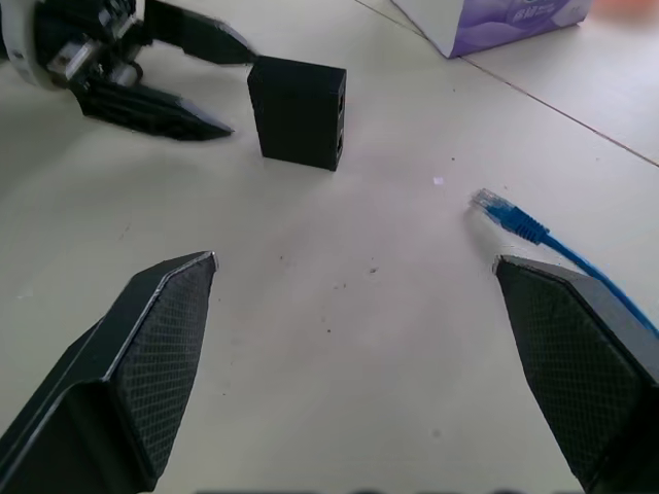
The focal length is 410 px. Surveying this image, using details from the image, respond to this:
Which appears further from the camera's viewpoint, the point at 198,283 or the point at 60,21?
the point at 60,21

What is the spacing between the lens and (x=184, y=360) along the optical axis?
80 millimetres

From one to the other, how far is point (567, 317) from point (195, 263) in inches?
2.90

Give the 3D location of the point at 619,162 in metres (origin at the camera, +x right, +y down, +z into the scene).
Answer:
(0.161, -0.046, 0.219)

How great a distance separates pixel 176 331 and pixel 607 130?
267 mm

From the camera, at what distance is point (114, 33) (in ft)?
0.69

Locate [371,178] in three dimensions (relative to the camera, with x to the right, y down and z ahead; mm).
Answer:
(25, -37, 220)

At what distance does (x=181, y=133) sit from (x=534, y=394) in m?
0.20

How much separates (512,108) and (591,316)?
0.22m

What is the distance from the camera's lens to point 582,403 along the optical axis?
68 millimetres

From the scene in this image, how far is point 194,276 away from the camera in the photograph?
8.7cm

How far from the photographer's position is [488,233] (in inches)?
7.66

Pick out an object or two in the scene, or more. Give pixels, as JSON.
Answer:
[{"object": "blue Ethernet cable", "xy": [534, 230]}]

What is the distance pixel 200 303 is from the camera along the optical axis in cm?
9.1

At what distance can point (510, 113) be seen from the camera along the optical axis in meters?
0.25

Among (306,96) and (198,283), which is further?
(306,96)

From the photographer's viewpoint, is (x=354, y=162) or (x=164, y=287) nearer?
(x=164, y=287)

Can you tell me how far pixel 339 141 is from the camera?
0.731 feet
